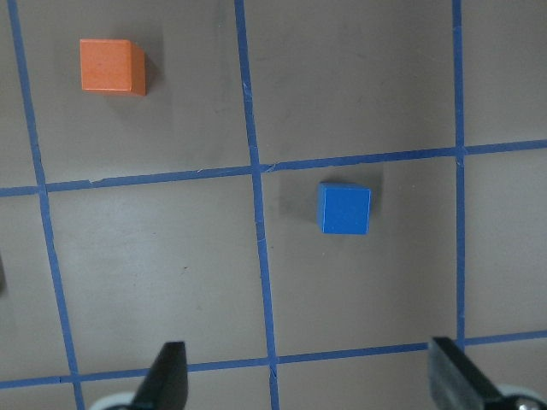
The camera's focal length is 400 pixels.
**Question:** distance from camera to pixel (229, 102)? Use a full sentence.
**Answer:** In this image, the depth of pixel (229, 102) is roughly 44.5 cm.

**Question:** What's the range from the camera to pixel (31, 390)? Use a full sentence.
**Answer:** Pixel (31, 390) appears at a camera distance of 49.5 cm.

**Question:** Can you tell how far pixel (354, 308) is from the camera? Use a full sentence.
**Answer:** From the lens, pixel (354, 308) is about 48.8 cm away.

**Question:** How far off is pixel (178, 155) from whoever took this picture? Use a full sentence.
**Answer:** Along the camera's viewing axis, pixel (178, 155) is 45.3 cm out.

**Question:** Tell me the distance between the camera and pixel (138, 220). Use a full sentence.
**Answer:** The picture puts pixel (138, 220) at a depth of 46.4 cm.

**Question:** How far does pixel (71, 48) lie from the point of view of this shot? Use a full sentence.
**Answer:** In camera coordinates, pixel (71, 48) has a depth of 43.1 cm.

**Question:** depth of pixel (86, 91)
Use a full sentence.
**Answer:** Looking through the camera, pixel (86, 91) is about 43.9 cm away.

